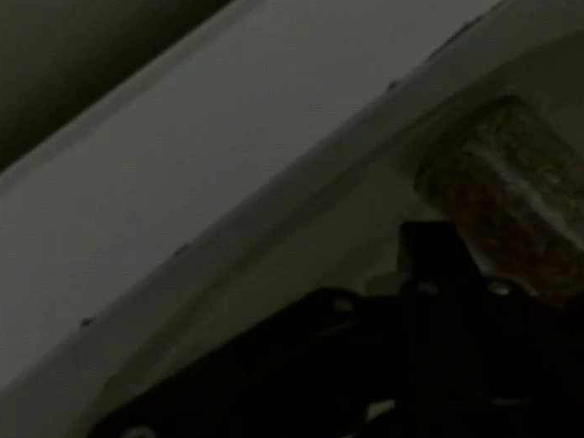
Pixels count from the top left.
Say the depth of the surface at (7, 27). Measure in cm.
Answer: Estimated at 12.9 centimeters.
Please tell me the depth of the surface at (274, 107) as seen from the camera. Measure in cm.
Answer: Estimated at 12.5 centimeters.
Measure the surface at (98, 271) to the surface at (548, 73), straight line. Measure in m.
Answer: Roughly 0.156 meters in a straight line.
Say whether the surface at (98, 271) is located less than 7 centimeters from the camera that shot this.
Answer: No
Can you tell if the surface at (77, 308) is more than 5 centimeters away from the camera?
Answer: Yes
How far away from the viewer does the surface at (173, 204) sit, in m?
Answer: Somewhere near 0.123 meters.
